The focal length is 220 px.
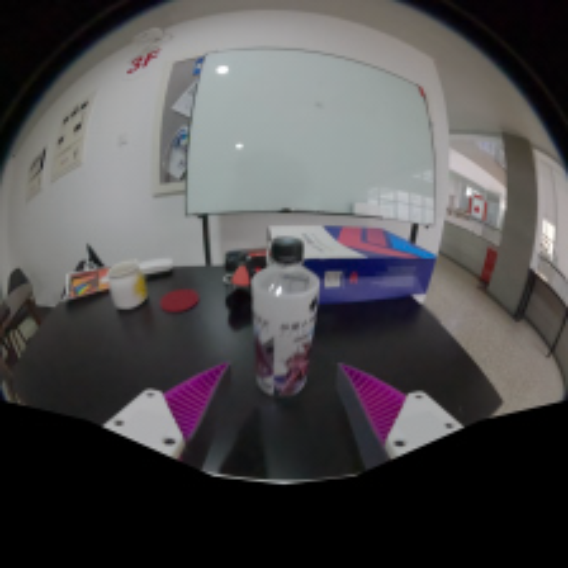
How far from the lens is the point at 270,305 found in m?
0.20

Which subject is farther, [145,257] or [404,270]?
[145,257]

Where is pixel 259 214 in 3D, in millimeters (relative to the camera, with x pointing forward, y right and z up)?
(1290, -147, 416)

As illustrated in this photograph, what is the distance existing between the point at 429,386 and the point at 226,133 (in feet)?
3.28

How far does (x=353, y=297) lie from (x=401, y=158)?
831 mm

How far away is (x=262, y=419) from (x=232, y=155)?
0.87 m

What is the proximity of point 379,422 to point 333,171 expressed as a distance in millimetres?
929

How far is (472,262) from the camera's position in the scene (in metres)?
3.26

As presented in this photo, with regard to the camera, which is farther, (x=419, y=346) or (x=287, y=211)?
(x=287, y=211)

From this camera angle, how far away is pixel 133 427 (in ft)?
0.20

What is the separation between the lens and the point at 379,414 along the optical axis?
8.9cm

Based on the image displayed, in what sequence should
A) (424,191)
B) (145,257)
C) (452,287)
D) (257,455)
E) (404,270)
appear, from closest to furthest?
(257,455) → (404,270) → (424,191) → (145,257) → (452,287)

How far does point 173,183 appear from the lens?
111.0 centimetres

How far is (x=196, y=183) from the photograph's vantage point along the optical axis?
77.9 cm

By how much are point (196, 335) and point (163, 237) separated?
46.02 inches

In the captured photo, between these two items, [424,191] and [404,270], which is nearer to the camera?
[404,270]

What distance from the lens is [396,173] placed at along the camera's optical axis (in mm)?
853

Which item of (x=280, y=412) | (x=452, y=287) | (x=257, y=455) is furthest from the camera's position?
(x=452, y=287)

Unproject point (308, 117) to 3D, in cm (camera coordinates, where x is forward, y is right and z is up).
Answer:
(72.9, 9.9, 68.9)

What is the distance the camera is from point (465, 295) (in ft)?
7.71

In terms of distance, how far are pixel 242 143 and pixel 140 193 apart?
83.1 cm

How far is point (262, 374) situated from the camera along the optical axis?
24.7cm

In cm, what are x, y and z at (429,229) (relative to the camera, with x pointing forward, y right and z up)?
(144.0, 115.0, 42.5)
